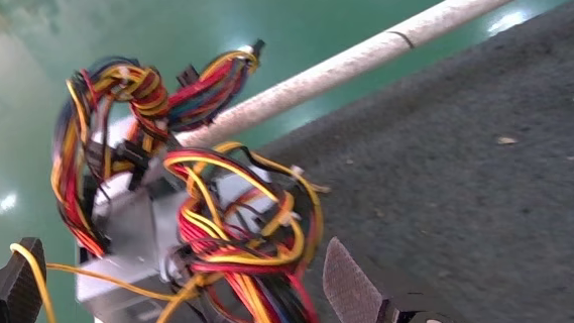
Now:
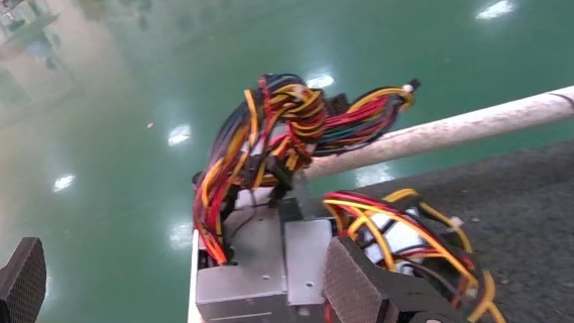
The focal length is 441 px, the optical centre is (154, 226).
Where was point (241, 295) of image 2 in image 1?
[120, 283]
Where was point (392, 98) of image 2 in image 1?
[237, 62]
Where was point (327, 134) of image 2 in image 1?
[177, 108]
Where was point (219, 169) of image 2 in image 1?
[60, 164]
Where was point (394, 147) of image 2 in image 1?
[264, 108]
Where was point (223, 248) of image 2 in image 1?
[97, 241]
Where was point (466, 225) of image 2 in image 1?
[342, 168]
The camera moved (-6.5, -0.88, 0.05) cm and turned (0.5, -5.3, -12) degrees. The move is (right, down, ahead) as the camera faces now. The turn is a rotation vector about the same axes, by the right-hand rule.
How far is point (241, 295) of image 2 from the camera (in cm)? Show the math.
Match in image 1: (120, 283)
Lens distortion: small
Without the rotation = (120, 283) rotated by (-0.5, 5.3, 12) degrees = (149, 283)
Disparity in x = 149 - 241 = -92 px
Pixels from centre = 149 - 154 = -5 px
Depth = (focal length * move right - pixels from centre * move ahead) / disparity = (441 * (-6.5) - (-5) * 0.05) / (-92) = (-2866.5 - (-0.25)) / (-92) = -2866.25 / (-92) = 31.2 cm
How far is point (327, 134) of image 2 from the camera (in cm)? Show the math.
Match in image 1: (177, 108)
Lens distortion: small
Without the rotation = (177, 108) rotated by (-0.5, 5.3, 12) degrees = (242, 122)
Disparity in x = 242 - 327 = -85 px
Pixels from centre = 242 - 154 = 88 px
Depth = (focal length * move right - pixels from centre * move ahead) / disparity = (441 * (-6.5) - 88 * 0.05) / (-85) = (-2866.5 - 4.4) / (-85) = -2870.9 / (-85) = 33.8 cm
